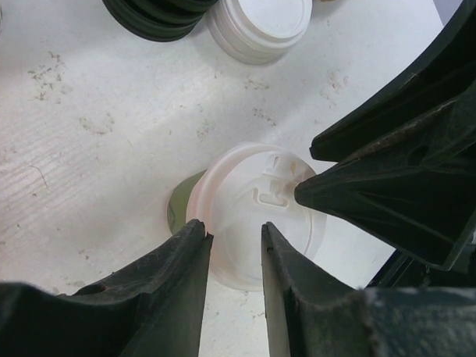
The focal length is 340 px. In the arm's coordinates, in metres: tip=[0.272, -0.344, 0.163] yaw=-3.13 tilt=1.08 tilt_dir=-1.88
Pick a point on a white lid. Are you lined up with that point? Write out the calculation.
White lid: at (242, 196)
Spot straight below the gripper: (148, 225)
Offset right in the image ≈ 0.017 m
Offset up in the image ≈ 0.016 m
Image right, in the arm's axes = (cos(yaw), sin(yaw)) = (cos(-3.13), sin(-3.13)) = (-1.000, -0.012)
Image up, in the arm's axes = (-sin(yaw), cos(yaw)) = (0.012, -1.000)
Move = offset right × image right + offset up × image up = 0.017 × (-1.000, -0.012) + 0.016 × (0.012, -1.000) = (-0.017, -0.016) m
New position = tip + move = (0.272, -0.344) + (-0.017, -0.016) = (0.255, -0.360) m
Distance to move = √((-0.017)² + (-0.016)²) = 0.023 m
Lined up (within 0.02 m)? 0.023 ≥ 0.02, so no
